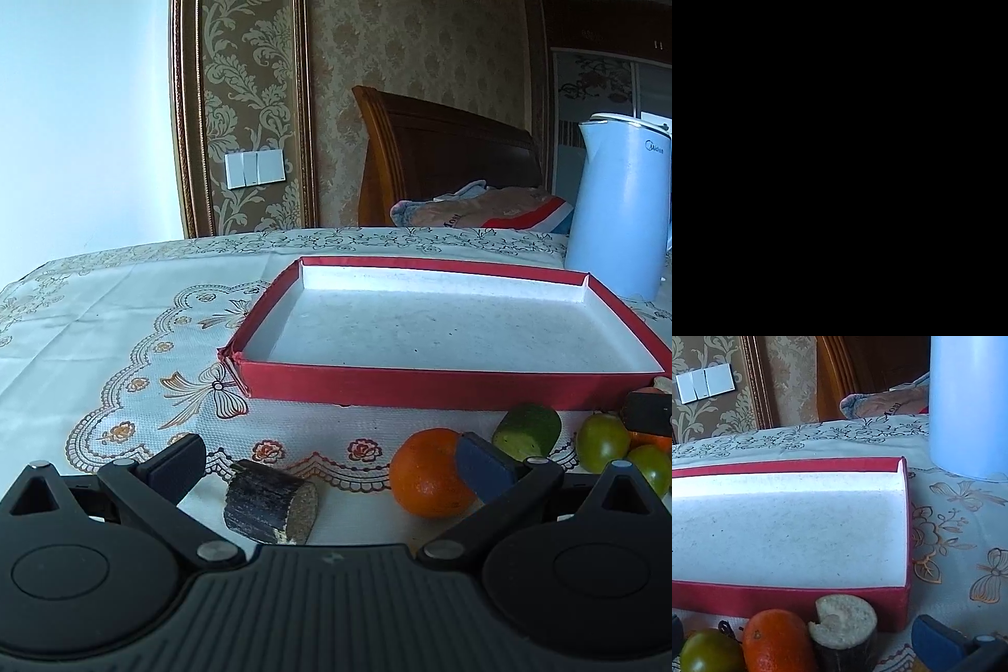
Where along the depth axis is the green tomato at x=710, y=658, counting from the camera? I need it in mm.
151
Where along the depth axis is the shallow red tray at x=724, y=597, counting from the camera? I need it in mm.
194
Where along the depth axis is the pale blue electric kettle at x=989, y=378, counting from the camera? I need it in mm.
326
